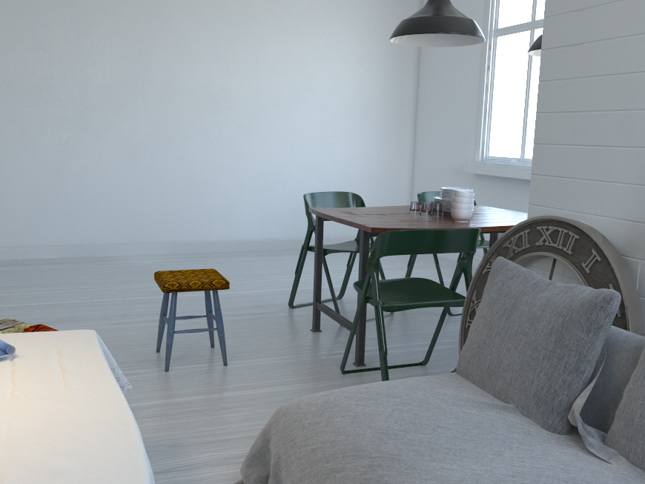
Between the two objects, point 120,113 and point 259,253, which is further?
point 259,253

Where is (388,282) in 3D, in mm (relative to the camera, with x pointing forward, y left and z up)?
(4081, -405, -252)

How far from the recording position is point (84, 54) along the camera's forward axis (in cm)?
719

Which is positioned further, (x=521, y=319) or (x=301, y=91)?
(x=301, y=91)

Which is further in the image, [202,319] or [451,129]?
[451,129]

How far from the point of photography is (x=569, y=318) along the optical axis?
224 cm

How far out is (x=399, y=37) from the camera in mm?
4723

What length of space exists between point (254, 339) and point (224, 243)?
11.6 feet

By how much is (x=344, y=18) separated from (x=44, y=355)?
6.96m

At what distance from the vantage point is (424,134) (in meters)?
8.67

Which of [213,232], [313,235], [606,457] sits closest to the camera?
[606,457]

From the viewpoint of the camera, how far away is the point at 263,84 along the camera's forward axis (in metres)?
8.01

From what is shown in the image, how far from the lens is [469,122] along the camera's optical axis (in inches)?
304

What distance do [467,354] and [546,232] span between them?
2.70ft

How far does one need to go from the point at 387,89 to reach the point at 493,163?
7.14 ft

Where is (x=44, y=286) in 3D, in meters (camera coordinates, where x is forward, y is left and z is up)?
(6.06, 2.60, -0.42)

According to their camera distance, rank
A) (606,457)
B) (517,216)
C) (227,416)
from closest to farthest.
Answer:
(606,457)
(227,416)
(517,216)

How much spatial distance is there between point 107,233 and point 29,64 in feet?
6.65

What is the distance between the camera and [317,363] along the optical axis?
4286 mm

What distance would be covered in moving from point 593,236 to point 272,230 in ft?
19.2

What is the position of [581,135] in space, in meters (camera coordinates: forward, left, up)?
(2.95, -1.15, 0.47)

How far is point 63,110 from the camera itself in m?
7.21

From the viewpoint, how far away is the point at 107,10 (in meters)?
7.21
